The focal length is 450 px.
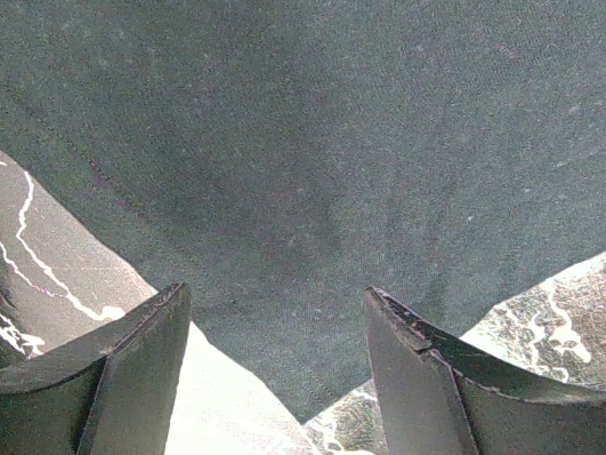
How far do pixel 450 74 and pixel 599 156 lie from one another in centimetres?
6.3

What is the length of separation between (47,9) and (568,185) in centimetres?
18.7

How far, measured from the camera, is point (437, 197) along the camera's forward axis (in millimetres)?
168

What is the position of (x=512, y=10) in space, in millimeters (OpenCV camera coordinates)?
(63, -65, 139)

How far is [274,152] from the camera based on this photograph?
0.160 metres

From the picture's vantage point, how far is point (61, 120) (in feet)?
0.503

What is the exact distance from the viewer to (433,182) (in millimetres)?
165

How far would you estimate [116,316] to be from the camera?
19.5cm

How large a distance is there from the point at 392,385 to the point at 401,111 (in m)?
0.089

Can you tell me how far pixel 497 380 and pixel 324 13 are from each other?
0.375 feet

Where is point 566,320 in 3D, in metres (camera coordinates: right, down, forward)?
(0.114, 0.040, 0.195)

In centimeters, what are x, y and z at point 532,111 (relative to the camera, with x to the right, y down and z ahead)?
(7.7, -3.9, 15.3)

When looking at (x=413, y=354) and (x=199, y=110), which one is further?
(x=199, y=110)

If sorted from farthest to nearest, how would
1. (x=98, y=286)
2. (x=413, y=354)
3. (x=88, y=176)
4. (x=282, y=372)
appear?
(x=282, y=372) → (x=98, y=286) → (x=88, y=176) → (x=413, y=354)

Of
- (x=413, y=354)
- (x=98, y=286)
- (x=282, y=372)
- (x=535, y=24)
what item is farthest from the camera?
(x=282, y=372)

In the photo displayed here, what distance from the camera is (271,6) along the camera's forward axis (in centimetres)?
13.7

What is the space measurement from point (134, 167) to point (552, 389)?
5.70 inches

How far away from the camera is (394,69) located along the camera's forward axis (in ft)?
0.480

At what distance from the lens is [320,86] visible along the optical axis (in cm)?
14.9

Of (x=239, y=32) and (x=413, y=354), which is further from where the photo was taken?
(x=239, y=32)

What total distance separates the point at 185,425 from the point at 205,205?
0.132 meters

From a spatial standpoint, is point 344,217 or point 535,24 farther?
point 344,217

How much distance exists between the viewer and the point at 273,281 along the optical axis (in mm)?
186
